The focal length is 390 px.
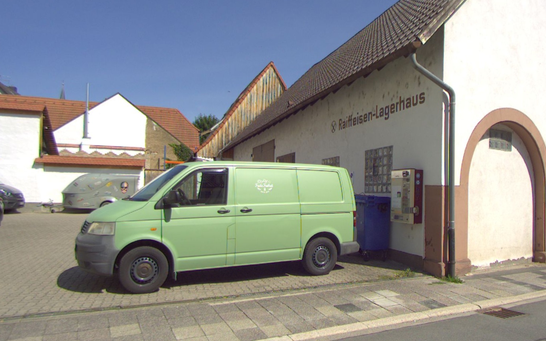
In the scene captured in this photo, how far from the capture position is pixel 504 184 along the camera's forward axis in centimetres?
825

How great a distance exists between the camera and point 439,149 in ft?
22.9

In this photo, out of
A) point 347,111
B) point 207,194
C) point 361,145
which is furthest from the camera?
point 347,111

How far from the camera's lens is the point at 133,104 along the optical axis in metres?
38.4

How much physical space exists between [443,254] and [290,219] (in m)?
2.94

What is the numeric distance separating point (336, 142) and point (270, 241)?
523 cm

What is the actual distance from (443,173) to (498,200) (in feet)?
7.06

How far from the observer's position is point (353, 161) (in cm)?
1001

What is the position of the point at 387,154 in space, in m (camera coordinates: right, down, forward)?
(2.56, -0.36, 8.66)

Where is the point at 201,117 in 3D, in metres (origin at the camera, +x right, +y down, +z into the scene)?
(-9.74, -6.95, 55.40)

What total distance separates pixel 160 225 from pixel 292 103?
6933mm

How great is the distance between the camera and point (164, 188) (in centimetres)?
598

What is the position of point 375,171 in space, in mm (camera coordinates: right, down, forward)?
(2399, 13, 8946)

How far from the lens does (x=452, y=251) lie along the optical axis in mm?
7084

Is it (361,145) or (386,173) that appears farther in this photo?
(361,145)

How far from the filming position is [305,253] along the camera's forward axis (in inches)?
267

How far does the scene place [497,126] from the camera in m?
8.20

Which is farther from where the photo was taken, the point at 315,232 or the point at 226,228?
the point at 315,232

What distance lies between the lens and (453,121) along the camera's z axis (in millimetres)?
7162

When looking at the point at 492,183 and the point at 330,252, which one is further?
the point at 492,183

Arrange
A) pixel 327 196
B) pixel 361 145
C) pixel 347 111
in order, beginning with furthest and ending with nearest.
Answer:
pixel 347 111 → pixel 361 145 → pixel 327 196

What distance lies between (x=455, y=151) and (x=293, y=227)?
3.37 m

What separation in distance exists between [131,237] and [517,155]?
8.17m
